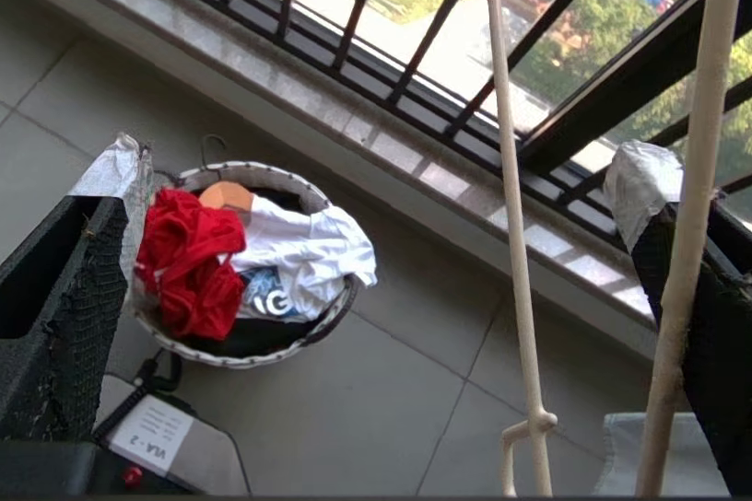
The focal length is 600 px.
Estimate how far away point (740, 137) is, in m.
0.853
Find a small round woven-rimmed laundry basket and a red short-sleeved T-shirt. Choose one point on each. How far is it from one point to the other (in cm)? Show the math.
Small round woven-rimmed laundry basket: at (259, 174), depth: about 106.9 cm
Red short-sleeved T-shirt: at (189, 264), depth: about 87.5 cm
Difference in the image plane: about 15.3 cm
Depth difference = 106.9 - 87.5 = 19.4 cm
Straight-line distance = sqrt(difference in the image plane^2 + depth difference^2) = sqrt(15.3^2 + 19.4^2) = 24.7 cm
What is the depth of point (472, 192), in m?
1.170
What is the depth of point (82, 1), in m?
1.289
